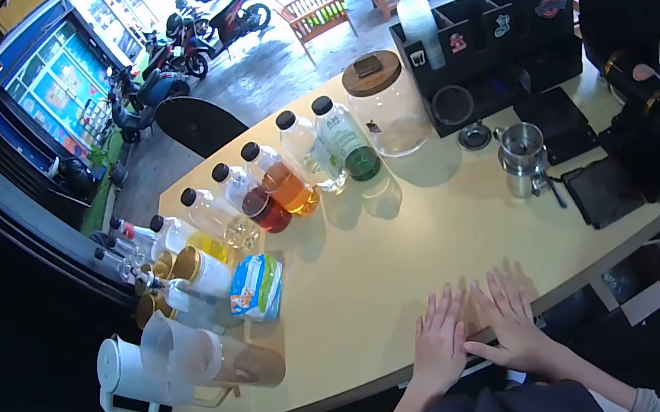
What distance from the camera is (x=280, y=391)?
66.6cm

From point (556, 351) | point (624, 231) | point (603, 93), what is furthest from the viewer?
point (603, 93)

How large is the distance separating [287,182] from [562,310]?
41.83 inches

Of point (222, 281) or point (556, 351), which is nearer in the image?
point (556, 351)

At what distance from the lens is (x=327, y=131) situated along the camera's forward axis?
74.4 cm

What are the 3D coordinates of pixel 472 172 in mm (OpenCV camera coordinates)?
(295, -70, 684)

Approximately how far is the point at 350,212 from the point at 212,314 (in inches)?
16.03

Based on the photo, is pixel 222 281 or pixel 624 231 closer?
pixel 624 231

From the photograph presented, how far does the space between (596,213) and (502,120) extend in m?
0.302

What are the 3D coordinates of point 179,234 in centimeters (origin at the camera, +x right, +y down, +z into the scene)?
(-37.6, 6.8, 80.5)

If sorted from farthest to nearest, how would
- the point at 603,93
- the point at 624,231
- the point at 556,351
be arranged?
the point at 603,93 > the point at 624,231 > the point at 556,351

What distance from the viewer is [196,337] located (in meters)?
0.548

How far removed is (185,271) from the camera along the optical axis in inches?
27.89

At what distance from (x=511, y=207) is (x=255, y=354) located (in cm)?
59.4

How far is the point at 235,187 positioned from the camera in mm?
809

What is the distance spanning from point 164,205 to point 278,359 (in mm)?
770

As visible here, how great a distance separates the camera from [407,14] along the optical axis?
603 mm

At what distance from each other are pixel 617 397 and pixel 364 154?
682 millimetres

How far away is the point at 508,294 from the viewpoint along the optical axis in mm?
462

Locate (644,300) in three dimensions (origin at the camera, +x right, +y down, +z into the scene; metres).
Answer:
(1.009, 0.337, 0.776)

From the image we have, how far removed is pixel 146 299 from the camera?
2.407 ft

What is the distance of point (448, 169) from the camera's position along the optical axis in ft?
2.335
